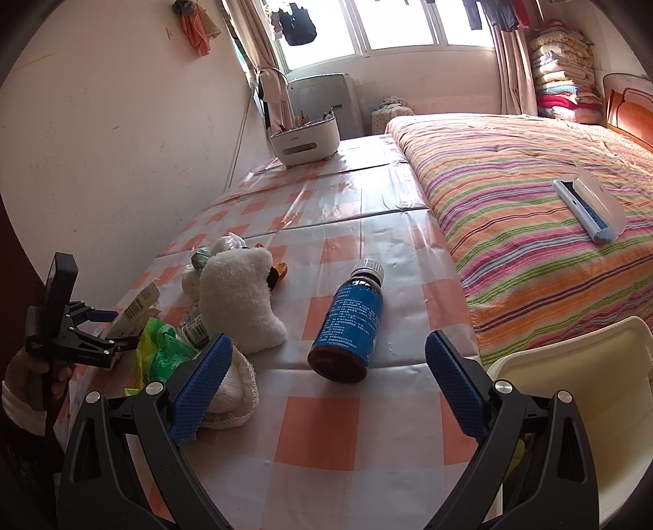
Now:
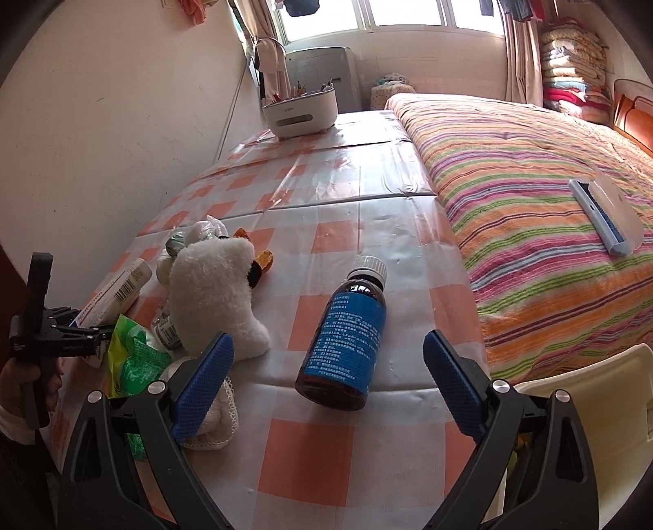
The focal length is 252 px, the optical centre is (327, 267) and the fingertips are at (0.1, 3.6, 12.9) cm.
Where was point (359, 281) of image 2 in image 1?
[360, 277]
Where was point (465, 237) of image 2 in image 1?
[456, 243]
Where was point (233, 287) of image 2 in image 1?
[255, 286]
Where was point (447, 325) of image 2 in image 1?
[438, 312]
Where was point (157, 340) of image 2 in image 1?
[185, 338]
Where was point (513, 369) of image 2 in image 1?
[504, 351]
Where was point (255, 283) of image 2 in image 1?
[273, 285]
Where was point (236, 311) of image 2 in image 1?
[258, 306]
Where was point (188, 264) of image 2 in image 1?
[217, 268]
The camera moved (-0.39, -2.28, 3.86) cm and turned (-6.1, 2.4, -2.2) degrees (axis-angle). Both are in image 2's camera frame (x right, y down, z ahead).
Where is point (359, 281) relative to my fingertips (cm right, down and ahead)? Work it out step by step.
Match in image 1: (360, 277)
Lens distortion: small
Without the rotation = (360, 277) rotated by (6.1, -2.4, 2.2) degrees = (349, 251)
Shift in y = 251 - 281 = -30 px
Pixels from centre = 251 - 267 = -16 px
Depth = (focal length · move down - pixels from centre · move ahead) / shift = (252 · (-2.28) - (-16) · 3.86) / (-30) = (-574.56 - (-61.76)) / (-30) = -512.8 / (-30) = 17.1 cm
Right of the camera = (x - centre x) · depth / focal length = (359 - 327) · 17.1 / 252 = 2.2 cm
Down from the camera = (y - centre y) · depth / focal length = (281 - 267) · 17.1 / 252 = 1.0 cm
From the fingertips = (right, down, depth) - fingertips = (2.2, 1.0, 17.1) - (0.1, 3.6, 12.9) = (2.1, -2.6, 4.2) cm
Between the fingers? no
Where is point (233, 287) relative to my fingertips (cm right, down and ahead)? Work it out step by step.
Match in image 1: (255, 286)
Lens distortion: small
Without the rotation = (255, 286) rotated by (6.1, -2.4, 2.2) degrees = (243, 256)
Shift in y = 256 - 287 = -31 px
Pixels from centre = 256 - 267 = -11 px
Depth = (focal length · move down - pixels from centre · move ahead) / shift = (252 · (-2.28) - (-11) · 3.86) / (-31) = (-574.56 - (-42.46)) / (-31) = -532.1 / (-31) = 17.2 cm
Right of the camera ≈ -6.8 cm
Down from the camera ≈ 1.4 cm
From the fingertips = (right, down, depth) - fingertips = (-6.8, 1.4, 17.2) - (0.1, 3.6, 12.9) = (-6.9, -2.2, 4.3) cm
Between the fingers? no
